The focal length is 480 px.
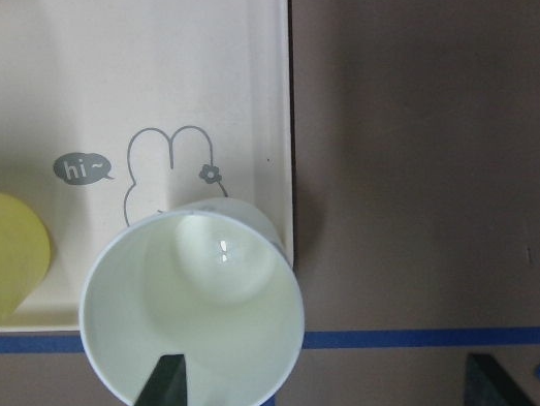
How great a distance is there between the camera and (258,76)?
0.225 metres

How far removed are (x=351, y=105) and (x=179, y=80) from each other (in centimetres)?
8.3

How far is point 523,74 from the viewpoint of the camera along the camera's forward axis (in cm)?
22.1

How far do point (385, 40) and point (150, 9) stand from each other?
4.35 inches

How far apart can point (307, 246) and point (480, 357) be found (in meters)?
0.116

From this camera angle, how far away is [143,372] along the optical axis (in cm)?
18.3

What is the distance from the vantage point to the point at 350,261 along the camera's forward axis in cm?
24.3

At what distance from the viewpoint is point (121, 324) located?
0.186m

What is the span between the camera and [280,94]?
0.226 metres

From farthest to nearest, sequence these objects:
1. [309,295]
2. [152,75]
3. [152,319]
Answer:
[309,295], [152,75], [152,319]

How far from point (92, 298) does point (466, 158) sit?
0.178 meters

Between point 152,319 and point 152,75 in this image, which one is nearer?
point 152,319

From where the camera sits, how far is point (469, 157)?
0.754 feet

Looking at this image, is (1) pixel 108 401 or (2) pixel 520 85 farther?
(1) pixel 108 401

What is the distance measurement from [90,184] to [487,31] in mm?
205

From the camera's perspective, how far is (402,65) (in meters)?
0.223

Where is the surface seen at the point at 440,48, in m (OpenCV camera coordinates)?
(0.081, -0.073, 0.220)

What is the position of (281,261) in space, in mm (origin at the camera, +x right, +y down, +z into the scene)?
(4, 20, 164)

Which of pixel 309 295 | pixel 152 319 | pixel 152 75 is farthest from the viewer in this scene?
pixel 309 295

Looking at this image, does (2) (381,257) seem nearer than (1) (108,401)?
Yes

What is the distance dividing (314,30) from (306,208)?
0.085 meters

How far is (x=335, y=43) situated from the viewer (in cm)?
22.2

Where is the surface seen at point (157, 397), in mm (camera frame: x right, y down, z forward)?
(-28, 49, 123)
